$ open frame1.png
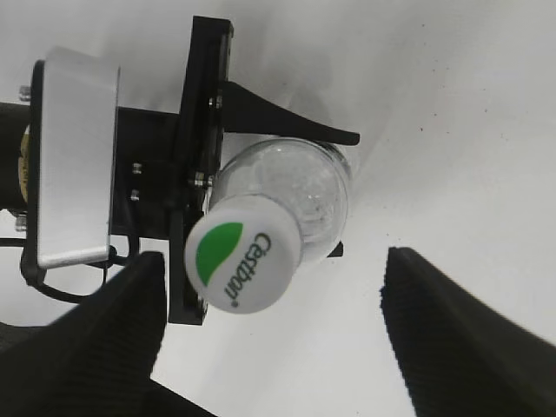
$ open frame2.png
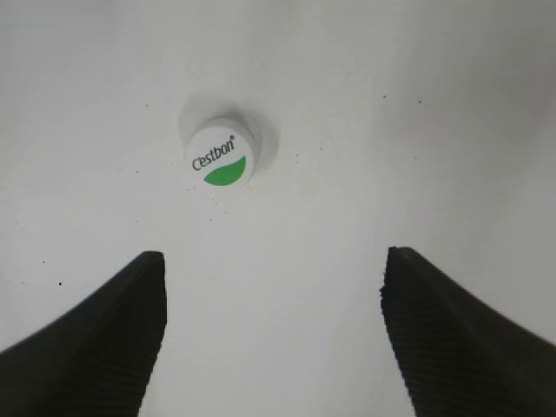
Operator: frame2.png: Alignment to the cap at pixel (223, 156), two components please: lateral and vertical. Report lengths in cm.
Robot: The move is 2.0 cm left and 1.5 cm up.
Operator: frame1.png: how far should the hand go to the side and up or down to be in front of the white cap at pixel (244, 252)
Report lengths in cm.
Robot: Needs 0.9 cm left and 1.0 cm up to point at the white cap at pixel (244, 252).
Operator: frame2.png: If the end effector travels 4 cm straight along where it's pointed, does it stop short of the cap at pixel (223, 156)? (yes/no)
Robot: Yes
